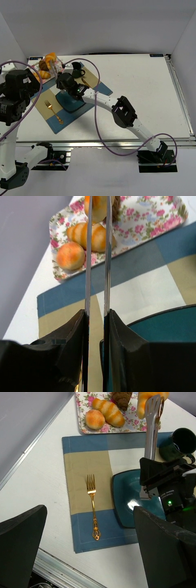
- Tell me the distance from the viewpoint to the croissant at <98, 206>. (Unit: centimetres)
- Looks like 19.5 centimetres.
- Tell me the distance from the viewpoint to the surface at <79, 289>. (Unit: centimetres)
- Looks like 33.6 centimetres.
- Tell me the distance from the viewpoint to the surface at <11, 236>. (Unit: centimetres)
- Looks like 39.4 centimetres.
- Tell me the distance from the viewpoint to the surface at <32, 204>. (Unit: centimetres)
- Looks like 41.4 centimetres.
- Tell me the distance from the viewpoint to the surface at <80, 274>. (Unit: centimetres)
- Looks like 34.7 centimetres.
